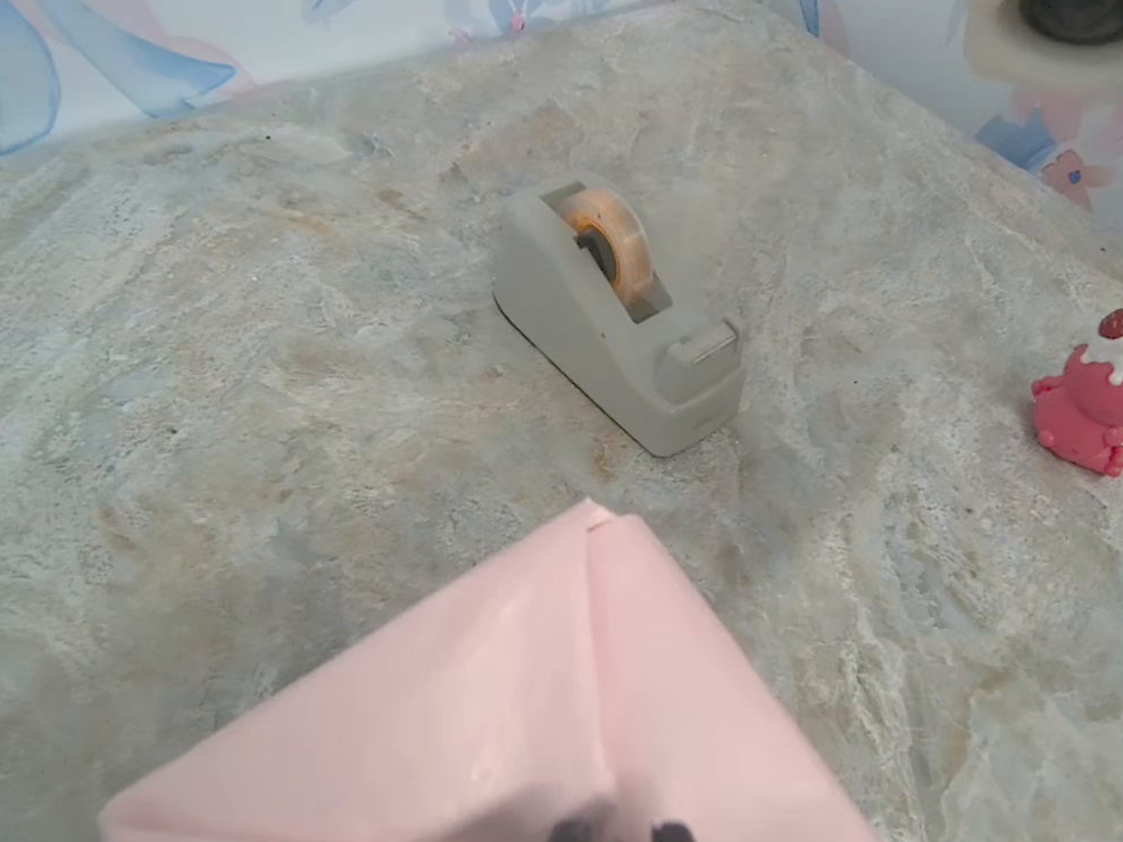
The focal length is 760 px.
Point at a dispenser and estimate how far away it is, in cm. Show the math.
Pixel: (614, 330)
Opposite edges: (508, 202), (727, 422)
Span in pixels = √((727 − 508)² + (422 − 202)²) = 310 px
Real span ≈ 12.3 cm
Distance = focal length × real span ÷ span in pixels = 760 × 12.3 ÷ 310 = 30.2 cm
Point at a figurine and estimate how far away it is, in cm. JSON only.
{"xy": [1095, 401], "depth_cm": 31.7}
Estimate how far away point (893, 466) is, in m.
0.324
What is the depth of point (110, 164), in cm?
36.2
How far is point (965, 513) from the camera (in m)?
0.314
